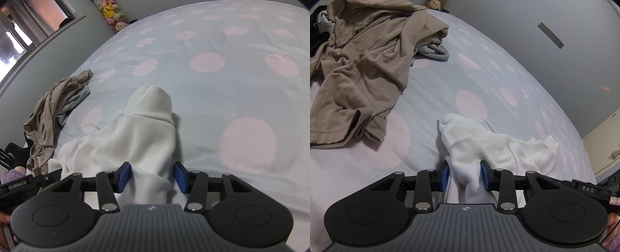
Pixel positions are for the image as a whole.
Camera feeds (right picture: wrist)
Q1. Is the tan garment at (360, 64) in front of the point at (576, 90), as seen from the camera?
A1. yes

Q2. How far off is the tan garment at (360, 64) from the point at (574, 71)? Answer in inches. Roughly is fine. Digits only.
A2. 88

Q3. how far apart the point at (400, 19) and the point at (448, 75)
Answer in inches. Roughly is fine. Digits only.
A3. 6

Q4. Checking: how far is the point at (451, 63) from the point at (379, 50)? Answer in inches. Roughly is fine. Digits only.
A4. 8

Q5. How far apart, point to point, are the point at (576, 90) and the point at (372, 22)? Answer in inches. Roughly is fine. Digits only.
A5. 91

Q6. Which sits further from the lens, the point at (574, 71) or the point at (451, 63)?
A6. point at (574, 71)

